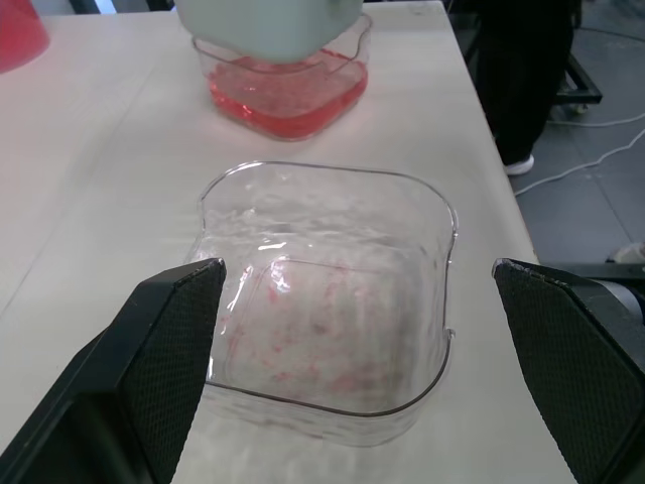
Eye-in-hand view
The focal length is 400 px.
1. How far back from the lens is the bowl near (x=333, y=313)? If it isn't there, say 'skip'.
about 27.2cm
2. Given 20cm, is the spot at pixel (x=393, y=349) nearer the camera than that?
no
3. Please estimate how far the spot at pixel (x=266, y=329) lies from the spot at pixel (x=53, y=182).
about 27.1cm
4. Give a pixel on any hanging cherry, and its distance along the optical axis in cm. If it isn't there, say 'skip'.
skip
